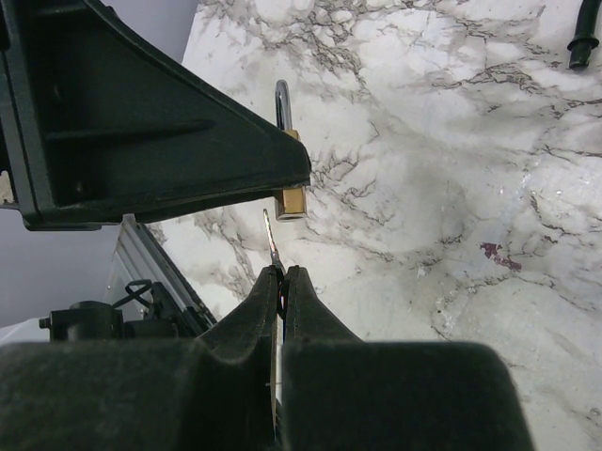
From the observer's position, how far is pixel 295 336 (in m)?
0.078

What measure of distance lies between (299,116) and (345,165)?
81 millimetres

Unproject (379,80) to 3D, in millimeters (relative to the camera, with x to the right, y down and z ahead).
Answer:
(59, -115, 286)

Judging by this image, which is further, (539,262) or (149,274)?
(149,274)

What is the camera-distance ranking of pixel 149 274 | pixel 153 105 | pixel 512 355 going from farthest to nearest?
pixel 149 274, pixel 512 355, pixel 153 105

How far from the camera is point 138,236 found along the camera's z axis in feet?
2.010

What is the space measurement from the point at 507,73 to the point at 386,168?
0.096m

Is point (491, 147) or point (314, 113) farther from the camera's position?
point (314, 113)

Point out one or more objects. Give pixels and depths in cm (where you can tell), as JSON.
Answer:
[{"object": "brass padlock", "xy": [293, 200], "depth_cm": 13.4}, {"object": "key", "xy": [270, 240]}]

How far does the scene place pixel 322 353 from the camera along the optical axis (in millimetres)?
32

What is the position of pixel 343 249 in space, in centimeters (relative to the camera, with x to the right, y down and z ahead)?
(3.2, 1.7, 29.7)

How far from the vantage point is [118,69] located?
0.387ft

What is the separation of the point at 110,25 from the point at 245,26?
14.41 inches

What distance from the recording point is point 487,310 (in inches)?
8.48

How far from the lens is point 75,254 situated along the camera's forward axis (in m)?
0.641

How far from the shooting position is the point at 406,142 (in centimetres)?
26.4

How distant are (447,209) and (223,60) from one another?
0.357 meters

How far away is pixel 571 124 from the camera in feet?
0.634
